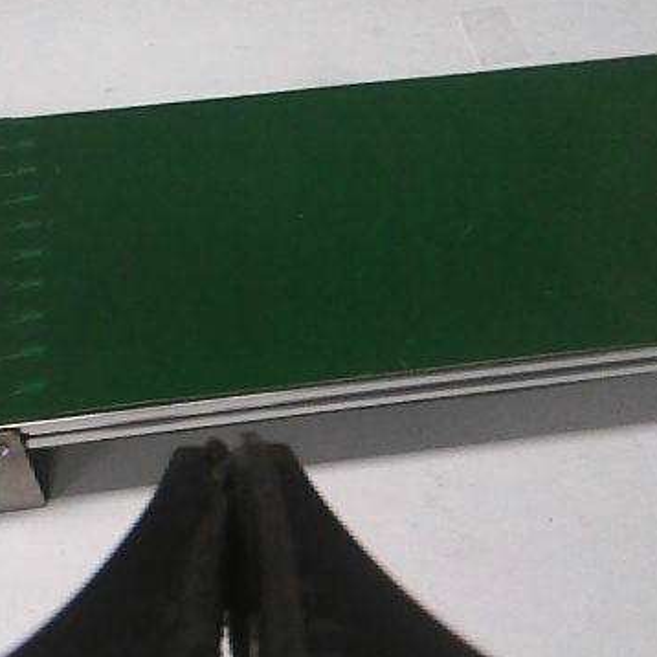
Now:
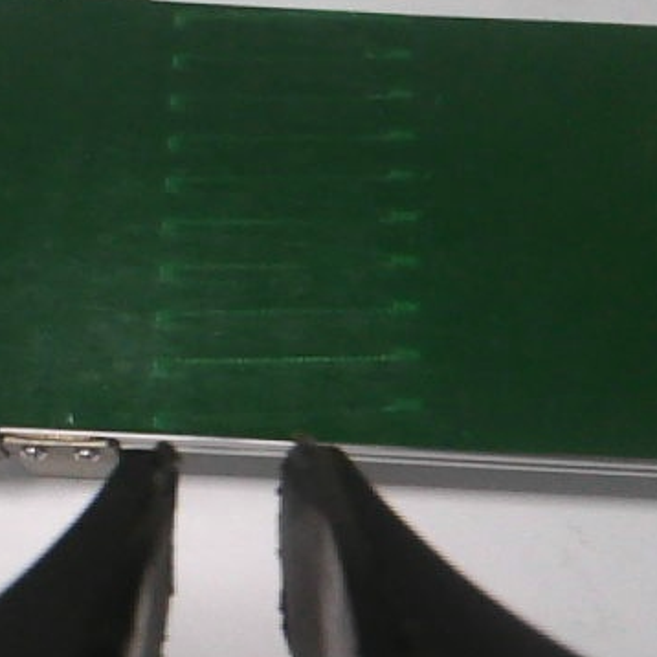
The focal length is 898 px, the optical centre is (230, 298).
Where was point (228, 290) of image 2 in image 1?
[95, 304]
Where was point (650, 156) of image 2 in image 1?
[404, 163]
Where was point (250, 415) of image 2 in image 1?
[125, 389]
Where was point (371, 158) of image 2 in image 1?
[195, 196]
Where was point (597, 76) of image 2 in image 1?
[355, 117]
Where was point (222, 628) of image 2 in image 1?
hidden
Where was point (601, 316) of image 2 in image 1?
[387, 274]
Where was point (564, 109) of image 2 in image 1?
[334, 142]
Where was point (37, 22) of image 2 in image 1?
out of view
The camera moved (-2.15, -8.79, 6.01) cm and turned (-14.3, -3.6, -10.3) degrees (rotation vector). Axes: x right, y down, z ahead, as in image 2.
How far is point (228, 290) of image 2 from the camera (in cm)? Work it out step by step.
Match in image 1: (95, 304)
Lens distortion: small
With the camera's turn undone = (95, 304) rotated by (14.3, 3.6, 10.3) degrees = (170, 57)
Disparity in y = 57 - 290 = -233 px
Pixels from centre = 57 - 298 = -241 px
Depth = (focal length × move down - pixels from centre × move ahead) / disparity = (898 × (-8.79) - (-241) × 6.01) / (-233) = (-7893.42 - (-1448.41)) / (-233) = -6445.01 / (-233) = 27.7 cm
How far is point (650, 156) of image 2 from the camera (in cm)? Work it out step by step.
Match in image 1: (404, 163)
Lens distortion: small
With the camera's turn undone = (404, 163) rotated by (14.3, 3.6, 10.3) degrees = (522, -40)
Disparity in y = -40 - 156 = -196 px
Pixels from centre = -40 - 298 = -338 px
Depth = (focal length × move down - pixels from centre × move ahead) / disparity = (898 × (-8.79) - (-338) × 6.01) / (-196) = (-7893.42 - (-2031.38)) / (-196) = -5862.04 / (-196) = 29.9 cm
